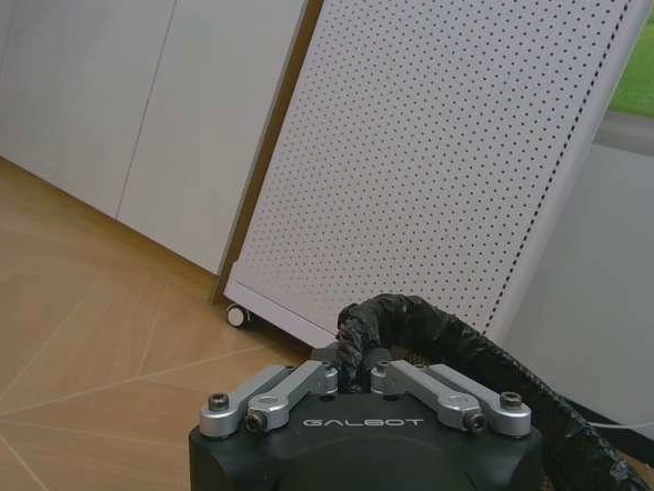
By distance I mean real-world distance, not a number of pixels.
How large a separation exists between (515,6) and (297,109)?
440mm

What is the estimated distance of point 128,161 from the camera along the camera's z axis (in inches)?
46.32

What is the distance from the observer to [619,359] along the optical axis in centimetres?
103.8

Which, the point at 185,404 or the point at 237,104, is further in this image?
the point at 237,104

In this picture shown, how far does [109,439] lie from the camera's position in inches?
19.68

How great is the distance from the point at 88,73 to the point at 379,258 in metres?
1.028

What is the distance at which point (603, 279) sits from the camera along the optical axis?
1055 mm

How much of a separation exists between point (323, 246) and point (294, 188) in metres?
0.140

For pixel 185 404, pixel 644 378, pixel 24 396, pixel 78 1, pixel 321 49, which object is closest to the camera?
pixel 24 396

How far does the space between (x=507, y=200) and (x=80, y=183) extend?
114.7 cm

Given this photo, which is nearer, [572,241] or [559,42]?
[559,42]

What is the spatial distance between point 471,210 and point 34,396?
690mm

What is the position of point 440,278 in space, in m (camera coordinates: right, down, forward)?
(0.198, 0.058, 0.770)

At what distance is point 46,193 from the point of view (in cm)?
136.5

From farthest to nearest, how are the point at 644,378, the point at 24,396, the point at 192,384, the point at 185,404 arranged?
the point at 644,378, the point at 192,384, the point at 185,404, the point at 24,396

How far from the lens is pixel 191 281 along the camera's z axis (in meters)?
1.097

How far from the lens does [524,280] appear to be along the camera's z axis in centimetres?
71.8

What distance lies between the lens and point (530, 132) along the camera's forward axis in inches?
28.15

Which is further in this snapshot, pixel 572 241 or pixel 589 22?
pixel 572 241

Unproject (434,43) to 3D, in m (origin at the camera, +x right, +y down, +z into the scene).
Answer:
(0.194, -0.365, 0.797)

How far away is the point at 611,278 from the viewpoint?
104.8 cm

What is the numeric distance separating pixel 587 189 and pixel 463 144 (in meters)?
0.505

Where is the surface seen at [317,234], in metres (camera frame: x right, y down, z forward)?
(-0.021, -0.021, 0.892)
